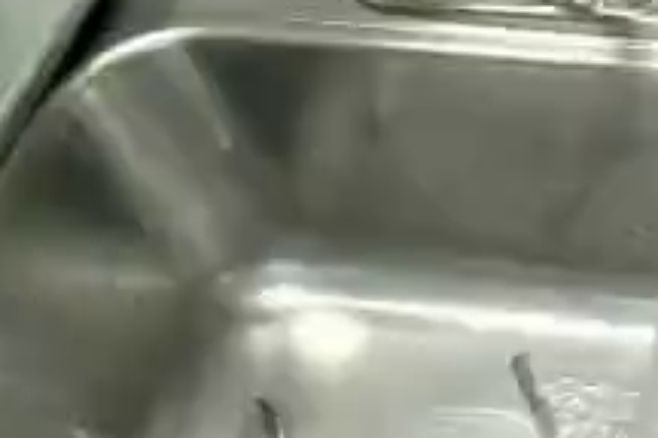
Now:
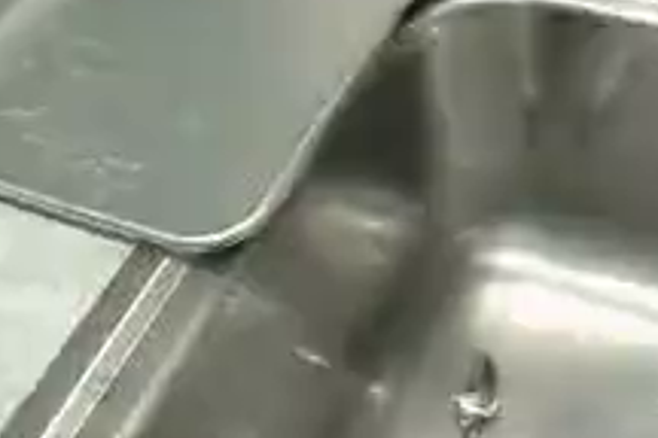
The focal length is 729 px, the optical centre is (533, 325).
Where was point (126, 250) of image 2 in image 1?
out of view
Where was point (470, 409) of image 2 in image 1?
out of view
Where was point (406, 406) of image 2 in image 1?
out of view
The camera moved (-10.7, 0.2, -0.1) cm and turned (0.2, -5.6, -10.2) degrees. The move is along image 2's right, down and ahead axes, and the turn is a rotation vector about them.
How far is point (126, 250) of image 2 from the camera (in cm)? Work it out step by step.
Same point in image 1: out of view, so can't triangulate
Estimated depth ≈ 32.6 cm
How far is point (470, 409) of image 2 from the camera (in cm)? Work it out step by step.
Same point in image 1: out of view, so can't triangulate
Estimated depth ≈ 50.2 cm
